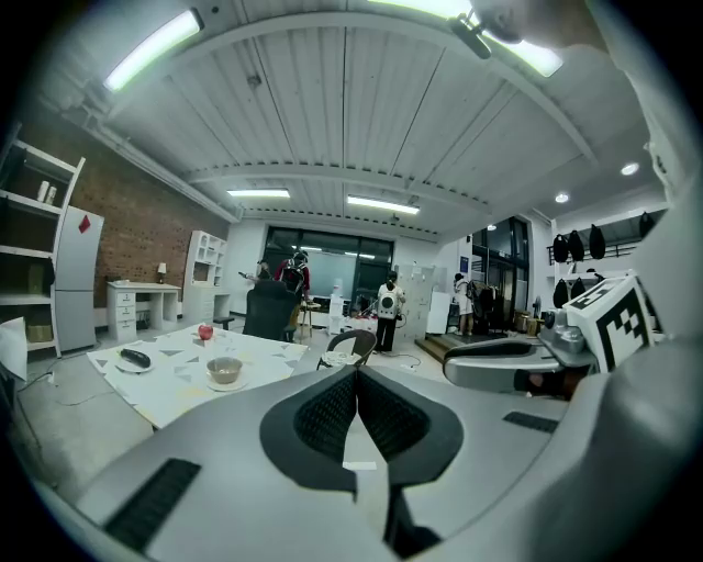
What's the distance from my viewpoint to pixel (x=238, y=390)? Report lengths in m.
0.39 m.
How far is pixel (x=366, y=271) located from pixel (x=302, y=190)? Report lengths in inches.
97 in.
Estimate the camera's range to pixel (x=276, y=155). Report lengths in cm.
192 cm.
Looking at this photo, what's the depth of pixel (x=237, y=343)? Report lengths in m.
0.72 m.
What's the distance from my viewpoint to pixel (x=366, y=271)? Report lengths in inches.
171 in.
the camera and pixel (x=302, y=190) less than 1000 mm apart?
No.
